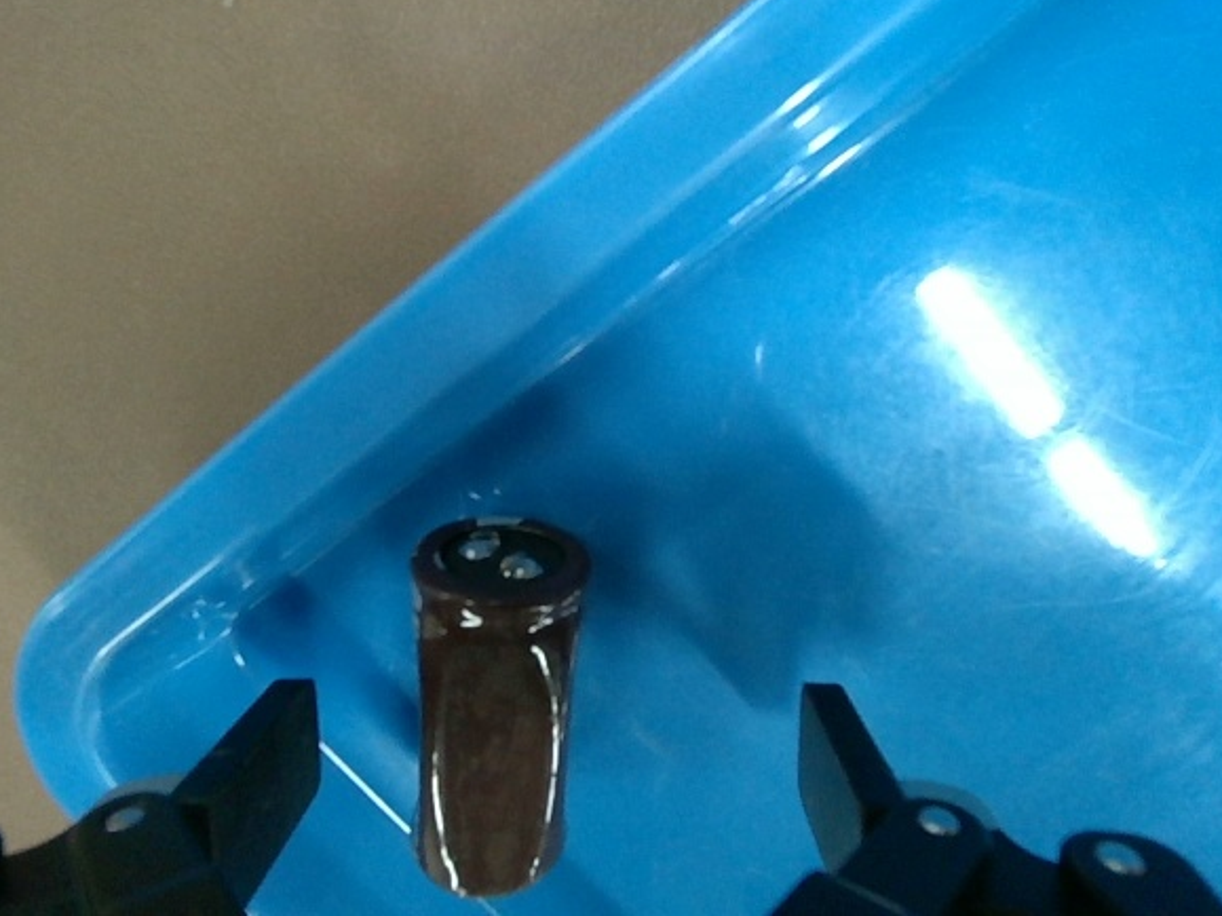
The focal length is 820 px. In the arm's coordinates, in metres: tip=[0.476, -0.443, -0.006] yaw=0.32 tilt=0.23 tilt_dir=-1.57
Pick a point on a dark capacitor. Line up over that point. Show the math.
Dark capacitor: at (494, 703)
Spot straight below the gripper: (559, 727)
Offset right in the image ≈ -0.006 m
Offset up in the image ≈ 0.027 m
Image right, in the arm's axes = (cos(yaw), sin(yaw)) = (cos(0.32), sin(0.32)) = (0.949, 0.315)
Image up, in the arm's axes = (-sin(yaw), cos(yaw)) = (-0.315, 0.949)
Move = offset right · image right + offset up · image up = -0.006 · (0.949, 0.315) + 0.027 · (-0.315, 0.949) = (-0.014, 0.024) m
New position = tip + move = (0.476, -0.443) + (-0.014, 0.024) = (0.462, -0.419) m
Length of the move = √((-0.014)² + 0.024²) = 0.028 m
Lined up to begin with (within 0.02 m)? 0.028 ≥ 0.02, so no
